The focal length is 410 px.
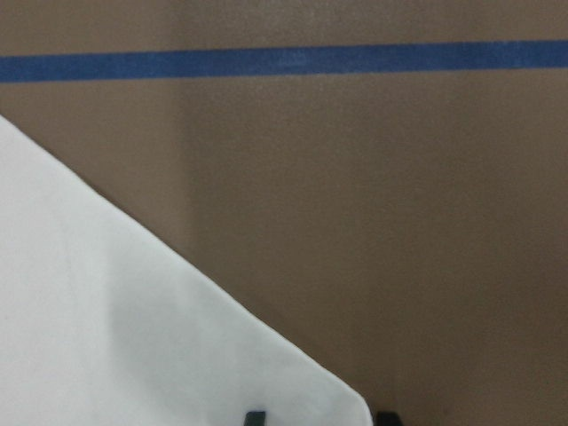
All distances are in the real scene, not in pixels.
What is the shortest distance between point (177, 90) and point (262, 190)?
4.9 cm

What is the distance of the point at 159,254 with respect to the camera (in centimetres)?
15.2

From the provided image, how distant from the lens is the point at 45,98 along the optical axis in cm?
15.3

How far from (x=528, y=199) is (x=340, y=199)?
0.223ft

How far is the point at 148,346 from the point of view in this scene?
152 mm

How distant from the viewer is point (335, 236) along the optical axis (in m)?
0.150

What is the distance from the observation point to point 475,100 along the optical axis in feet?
0.489

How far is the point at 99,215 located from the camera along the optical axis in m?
0.152

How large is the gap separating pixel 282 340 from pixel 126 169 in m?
0.086

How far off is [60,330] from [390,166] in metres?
0.136

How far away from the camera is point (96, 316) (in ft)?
0.499

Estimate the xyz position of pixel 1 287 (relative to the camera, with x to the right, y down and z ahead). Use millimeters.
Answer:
(-106, 29, 153)

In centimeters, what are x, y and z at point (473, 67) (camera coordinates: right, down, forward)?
(6.8, -5.2, 14.9)

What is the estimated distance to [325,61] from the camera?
15.0 cm

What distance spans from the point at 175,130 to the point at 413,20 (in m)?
0.096

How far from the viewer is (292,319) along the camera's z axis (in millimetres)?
150

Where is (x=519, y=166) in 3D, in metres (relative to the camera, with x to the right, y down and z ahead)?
(0.085, -0.016, 0.149)

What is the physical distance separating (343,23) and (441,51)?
3.7 cm
